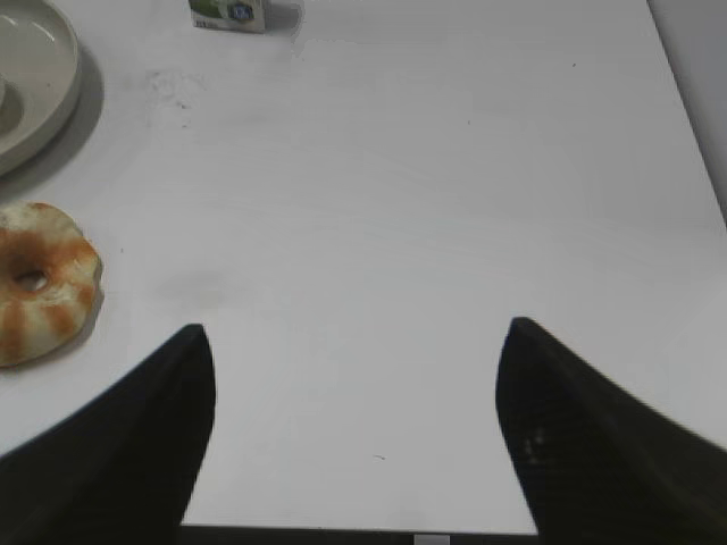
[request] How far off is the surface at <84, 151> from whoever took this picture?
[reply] 46.1 cm
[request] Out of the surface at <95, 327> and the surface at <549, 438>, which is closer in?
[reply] the surface at <549, 438>
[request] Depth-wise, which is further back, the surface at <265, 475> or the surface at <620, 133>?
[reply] the surface at <620, 133>
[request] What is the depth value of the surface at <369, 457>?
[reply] 32.6 cm
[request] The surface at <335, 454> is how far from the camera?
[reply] 32.8 cm
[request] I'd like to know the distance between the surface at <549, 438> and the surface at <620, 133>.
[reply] 42.5 cm
